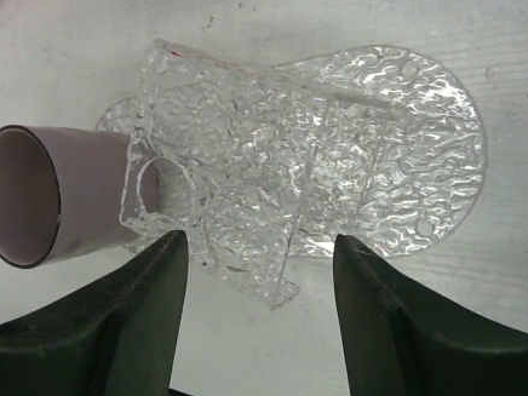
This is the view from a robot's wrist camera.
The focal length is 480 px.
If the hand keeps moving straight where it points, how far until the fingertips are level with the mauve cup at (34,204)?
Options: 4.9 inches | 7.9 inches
4.9 inches
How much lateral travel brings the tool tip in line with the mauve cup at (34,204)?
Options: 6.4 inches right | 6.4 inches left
6.4 inches left
